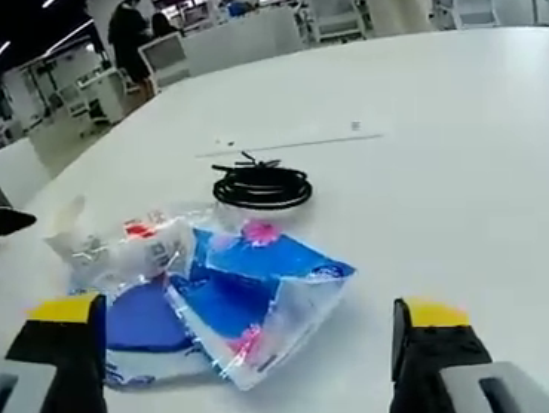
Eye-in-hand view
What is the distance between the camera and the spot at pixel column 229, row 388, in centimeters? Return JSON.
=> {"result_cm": 19.2}
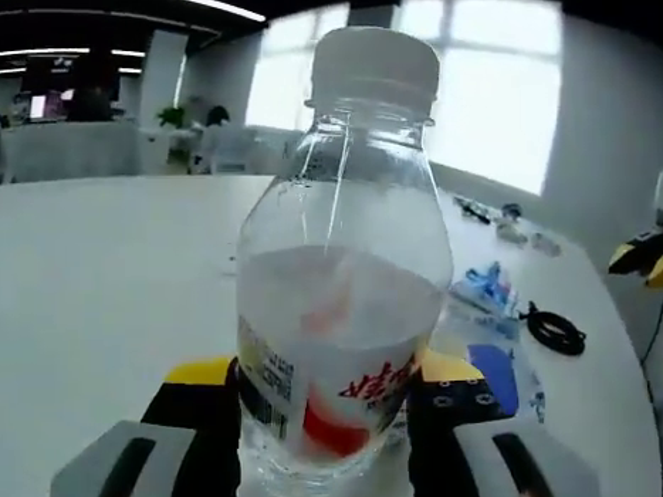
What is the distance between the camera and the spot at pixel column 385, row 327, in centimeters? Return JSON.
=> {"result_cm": 6.8}
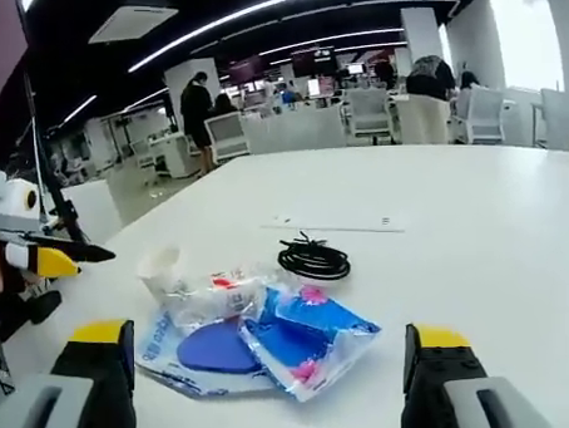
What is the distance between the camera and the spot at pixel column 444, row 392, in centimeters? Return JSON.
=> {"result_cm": 5.2}
